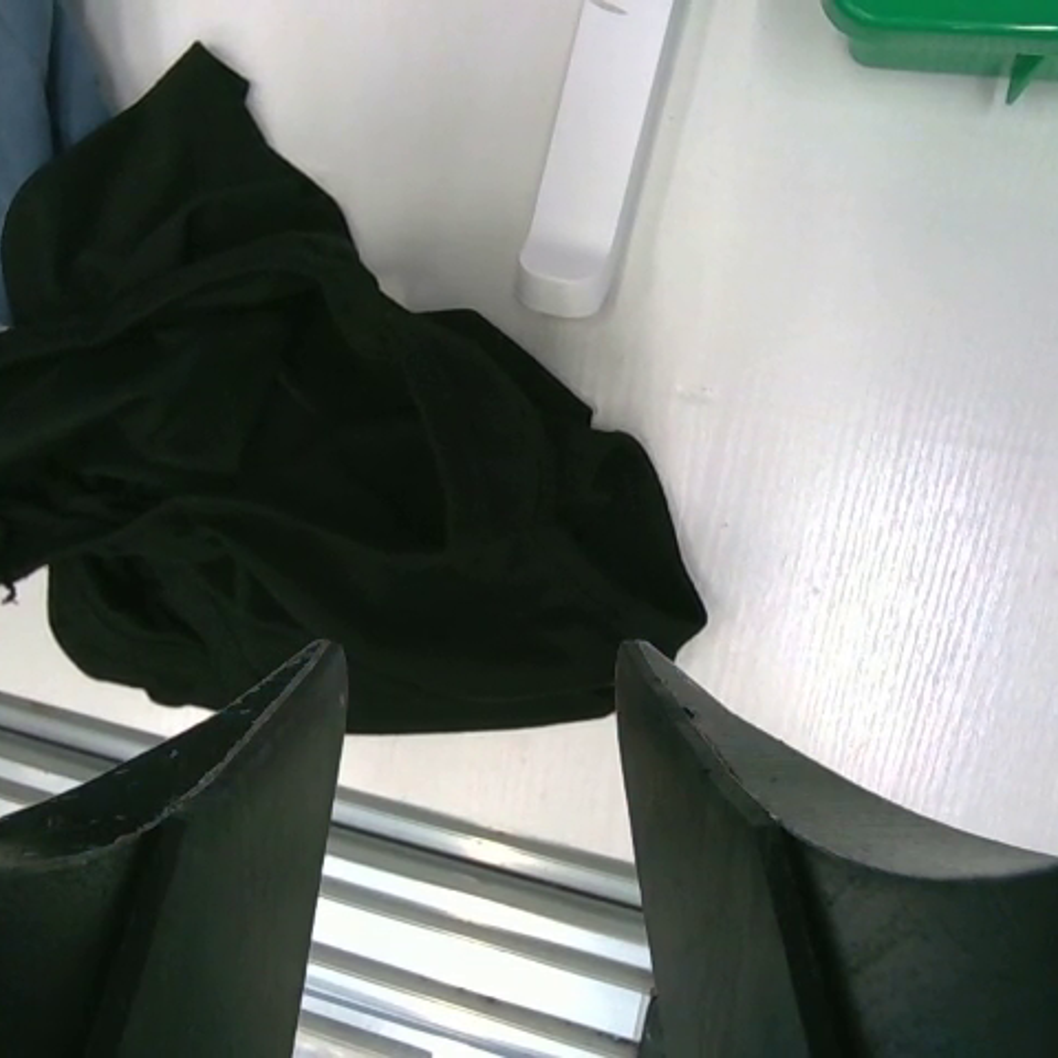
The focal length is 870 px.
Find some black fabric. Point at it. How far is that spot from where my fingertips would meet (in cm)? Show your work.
Where the fingertips would meet: pixel (478, 653), depth: about 14.9 cm
Black fabric: pixel (252, 461), depth: about 27.4 cm
Ahead = object depth - fingertip depth = 27.4 - 14.9 = 12.5 cm
Right of the fingertips: about -7.5 cm
Down from the fingertips: about -4.4 cm
Total distance = sqrt(ahead^2 + right^2 + down^2) = sqrt(12.5^2 + (-7.5)^2 + (-4.4)^2) = 15.2 cm
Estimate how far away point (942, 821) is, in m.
0.29
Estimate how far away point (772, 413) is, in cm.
29.4
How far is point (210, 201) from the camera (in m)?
0.30
